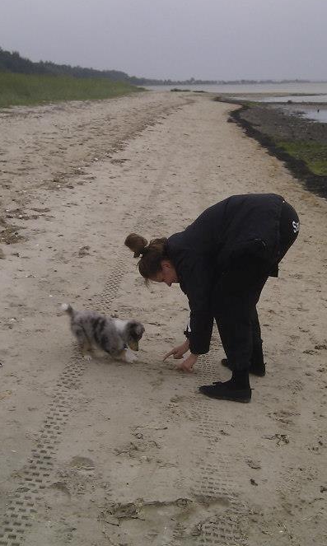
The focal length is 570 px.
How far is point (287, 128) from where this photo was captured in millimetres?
27350

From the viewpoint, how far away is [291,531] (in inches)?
121

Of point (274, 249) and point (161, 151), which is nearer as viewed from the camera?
point (274, 249)

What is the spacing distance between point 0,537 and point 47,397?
1266 millimetres

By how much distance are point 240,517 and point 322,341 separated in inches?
102

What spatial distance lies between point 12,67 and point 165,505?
168 ft

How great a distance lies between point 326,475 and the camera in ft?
11.6

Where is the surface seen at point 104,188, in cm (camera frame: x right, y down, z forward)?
(-99, -142, 957)

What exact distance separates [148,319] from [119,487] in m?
2.42

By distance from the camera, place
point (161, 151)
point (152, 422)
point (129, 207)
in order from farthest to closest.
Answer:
point (161, 151) > point (129, 207) > point (152, 422)

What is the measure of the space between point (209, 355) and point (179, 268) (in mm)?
1201

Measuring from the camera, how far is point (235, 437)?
3795 mm

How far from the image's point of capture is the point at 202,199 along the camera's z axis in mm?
9922

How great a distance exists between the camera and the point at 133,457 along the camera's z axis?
3466mm

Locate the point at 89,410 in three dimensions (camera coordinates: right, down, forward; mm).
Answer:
(-502, 929, 3897)

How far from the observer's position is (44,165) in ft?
34.1

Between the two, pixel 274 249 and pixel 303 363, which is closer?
pixel 274 249

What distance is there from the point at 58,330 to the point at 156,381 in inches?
41.9

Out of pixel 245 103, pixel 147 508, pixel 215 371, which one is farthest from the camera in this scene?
pixel 245 103

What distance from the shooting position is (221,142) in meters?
18.6

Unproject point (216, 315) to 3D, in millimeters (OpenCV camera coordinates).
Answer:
(387, 314, 4261)

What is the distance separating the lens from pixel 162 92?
214 feet

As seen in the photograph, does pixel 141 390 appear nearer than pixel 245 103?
Yes
